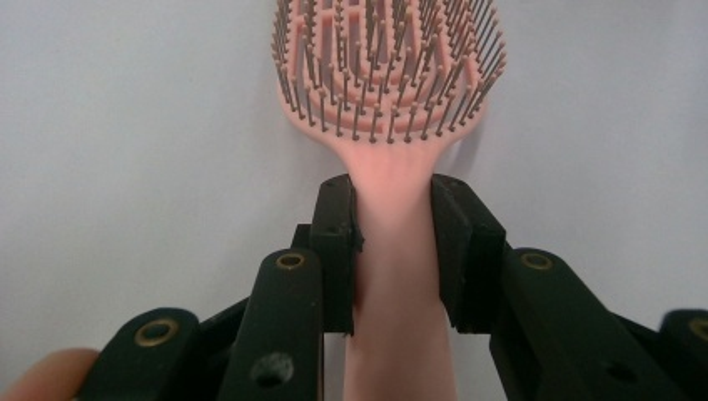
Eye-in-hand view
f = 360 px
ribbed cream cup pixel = Not visible.
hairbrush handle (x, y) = (393,251)
